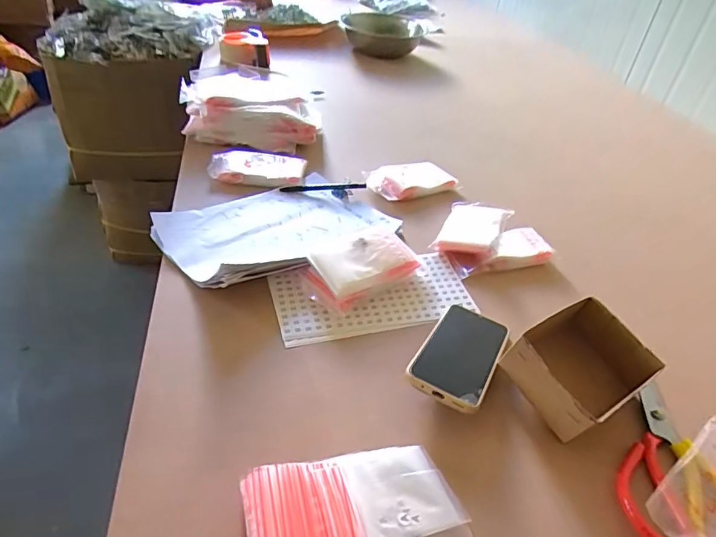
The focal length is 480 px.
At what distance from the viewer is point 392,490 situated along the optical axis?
1.299 feet

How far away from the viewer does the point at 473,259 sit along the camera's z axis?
2.171 ft

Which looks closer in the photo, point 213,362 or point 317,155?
point 213,362

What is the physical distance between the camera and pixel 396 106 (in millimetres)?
1230

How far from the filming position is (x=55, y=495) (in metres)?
1.10

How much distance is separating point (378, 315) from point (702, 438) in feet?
1.13

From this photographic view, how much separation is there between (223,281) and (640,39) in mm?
1379

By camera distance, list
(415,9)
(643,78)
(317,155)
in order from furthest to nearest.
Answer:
(415,9), (643,78), (317,155)

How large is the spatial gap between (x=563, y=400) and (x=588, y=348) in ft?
0.36

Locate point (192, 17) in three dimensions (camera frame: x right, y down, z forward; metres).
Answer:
(-0.479, -0.724, 1.376)

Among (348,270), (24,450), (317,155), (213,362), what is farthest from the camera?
(24,450)

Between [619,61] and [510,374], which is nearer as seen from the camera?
[510,374]

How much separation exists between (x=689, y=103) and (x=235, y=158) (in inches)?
44.69

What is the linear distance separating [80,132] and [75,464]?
86.1 cm

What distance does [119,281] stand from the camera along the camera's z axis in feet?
5.26

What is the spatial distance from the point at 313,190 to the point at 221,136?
249mm

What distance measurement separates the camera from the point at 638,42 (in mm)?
1325

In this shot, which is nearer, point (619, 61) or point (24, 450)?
point (24, 450)

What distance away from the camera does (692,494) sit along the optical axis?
422 millimetres

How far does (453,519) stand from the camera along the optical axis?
1.266 feet

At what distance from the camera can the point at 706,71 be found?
1160mm

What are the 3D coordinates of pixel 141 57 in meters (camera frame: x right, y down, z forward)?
(-0.561, -0.545, 1.235)

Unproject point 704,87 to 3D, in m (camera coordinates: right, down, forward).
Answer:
(0.847, -0.442, 1.168)
